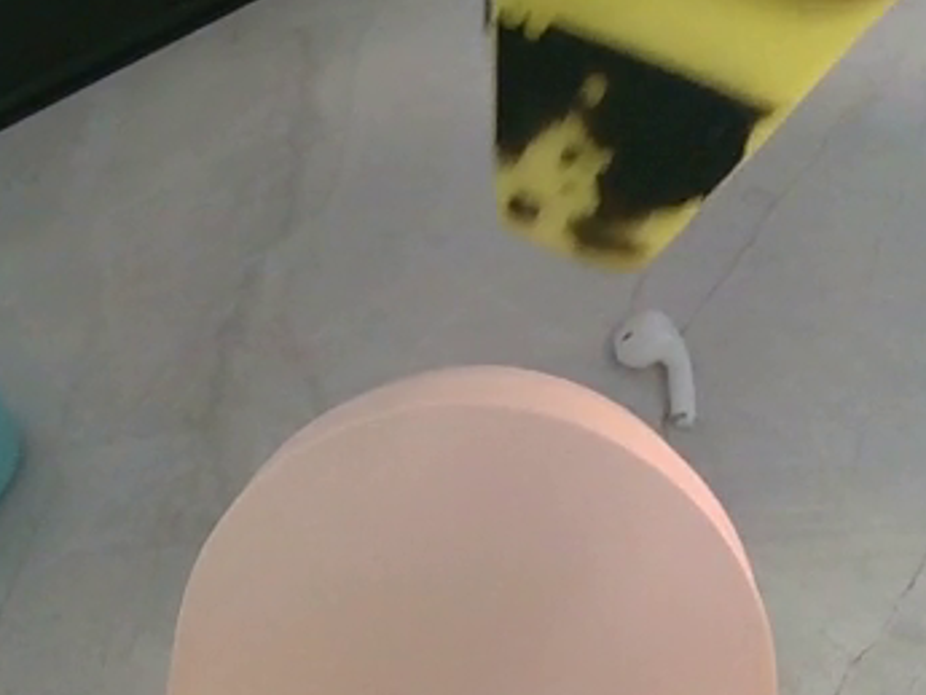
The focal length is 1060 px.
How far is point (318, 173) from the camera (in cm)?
32.4
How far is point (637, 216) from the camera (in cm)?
9.5
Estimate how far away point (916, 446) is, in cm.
26.3
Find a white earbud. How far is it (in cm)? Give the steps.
Position in the image: (650, 339)
Endpoints: (626, 319), (696, 404)
Size in pixels = √((696 - 626)² + (404 - 319)²) = 110 px
True size ≈ 3.0 cm
Depth = focal length · true size / size in pixels = 1060 · 3.0 / 110 = 28.9 cm
